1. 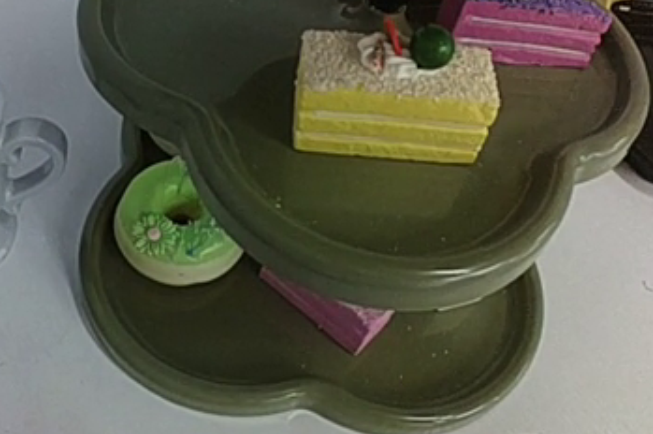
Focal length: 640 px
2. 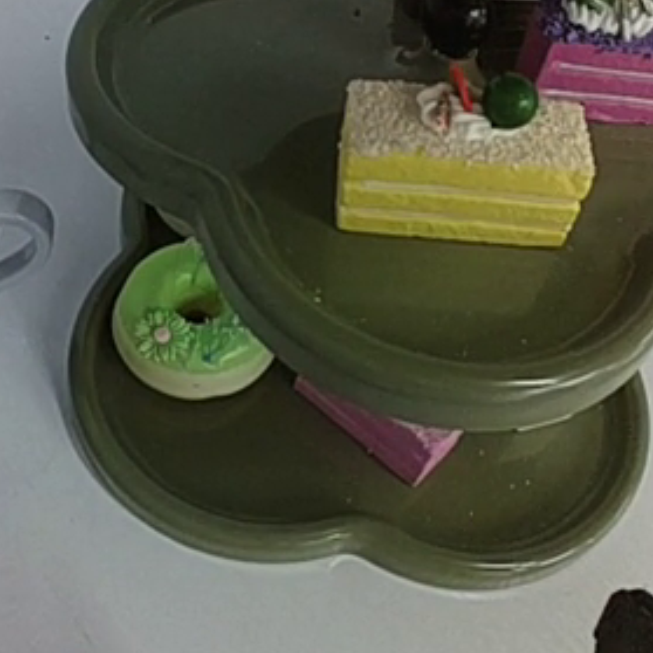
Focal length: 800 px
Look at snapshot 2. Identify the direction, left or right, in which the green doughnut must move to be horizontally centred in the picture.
right
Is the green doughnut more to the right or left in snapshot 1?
left
